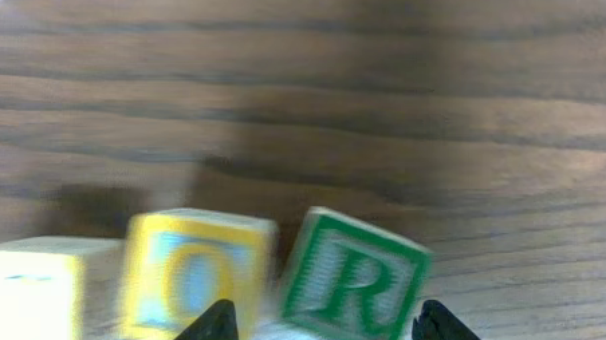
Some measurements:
The camera's distance to the surface at (405,38) comes out to 0.133 m.
Straight-line distance, the surface at (405,38) to the surface at (236,312): 0.093 m.
The camera is separated from the surface at (109,206) by 0.133 m.
